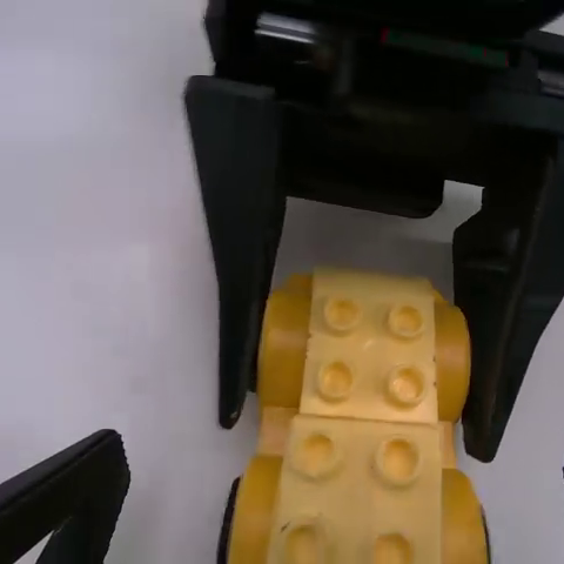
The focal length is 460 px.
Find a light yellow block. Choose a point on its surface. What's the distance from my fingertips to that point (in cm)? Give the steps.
Where the fingertips would meet: at (348, 452), depth ≈ 9.5 cm
Light yellow block: at (371, 346), depth ≈ 11.2 cm
Ahead = object depth − fingertip depth = 11.2 − 9.5 = 1.7 cm
Right of the fingertips ≈ 0.6 cm
Down from the fingertips ≈ -2.0 cm
Straight-line distance = √(ahead² + right² + down²) = √(1.7² + 0.6² + (-2.0)²) = 2.7 cm
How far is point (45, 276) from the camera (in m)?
0.15
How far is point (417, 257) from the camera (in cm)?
17.5
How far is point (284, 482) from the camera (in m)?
0.10
